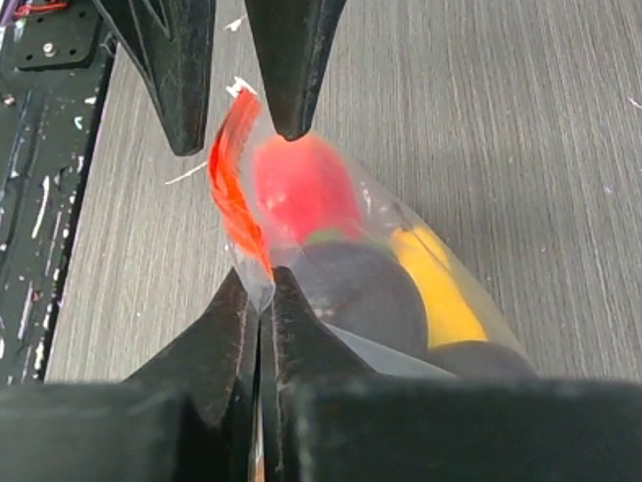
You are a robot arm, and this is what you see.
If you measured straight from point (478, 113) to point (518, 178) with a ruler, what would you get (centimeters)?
~5.4 cm

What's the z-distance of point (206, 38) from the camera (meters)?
~0.173 m

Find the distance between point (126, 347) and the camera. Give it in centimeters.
~39.7 cm

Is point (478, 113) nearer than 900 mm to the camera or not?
yes

